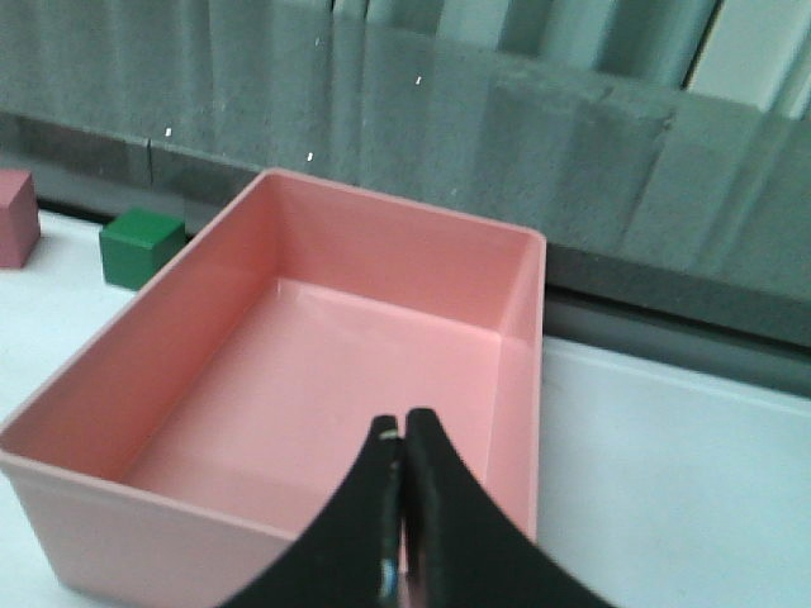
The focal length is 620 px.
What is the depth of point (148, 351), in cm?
38.2
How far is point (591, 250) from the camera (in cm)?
52.4
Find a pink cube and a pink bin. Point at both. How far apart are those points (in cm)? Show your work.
Pink cube: pixel (23, 205), depth ≈ 52.6 cm
Pink bin: pixel (327, 307), depth ≈ 54.8 cm
Offset across the image ≈ 26.5 cm
Depth offset = 54.8 - 52.6 = 2.2 cm
Total distance = √(offset across the image² + depth offset²) = √(26.5² + 2.2²) = 26.6 cm
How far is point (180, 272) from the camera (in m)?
0.402
